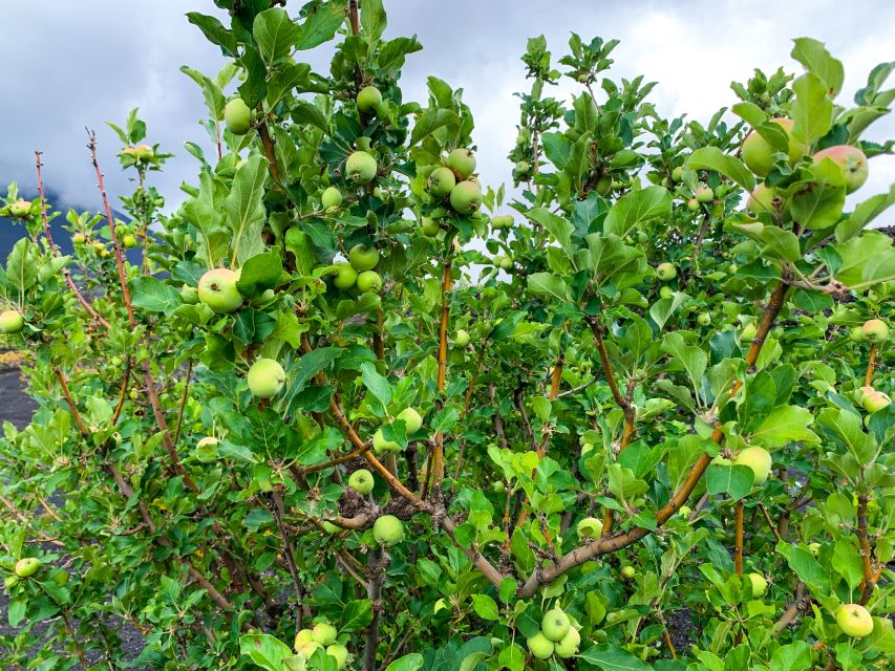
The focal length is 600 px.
Q1. How long is the green leaf located at (247, 209) at its longest point? In mm, please.
A1. 113

Q2. What would you say the width of the green leaf located at (247, 209) is? In mm, please.
A2. 42

Q3. how far away is the brown branch located at (678, 497) from the camera in this shot
In mm, please.
A3. 596

Q4. distance from camera to the green leaf located at (247, 209)? In mm, please.
A4. 603

